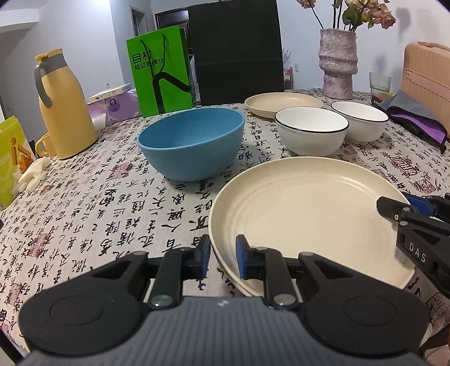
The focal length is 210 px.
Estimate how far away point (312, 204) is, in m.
0.219
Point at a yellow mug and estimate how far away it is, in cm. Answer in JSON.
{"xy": [45, 140], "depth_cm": 50.7}
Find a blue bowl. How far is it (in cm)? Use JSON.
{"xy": [171, 141], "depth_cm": 34.1}
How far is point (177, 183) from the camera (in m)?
0.305
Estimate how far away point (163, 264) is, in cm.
8.3
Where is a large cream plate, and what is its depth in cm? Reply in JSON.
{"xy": [266, 104], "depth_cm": 55.1}
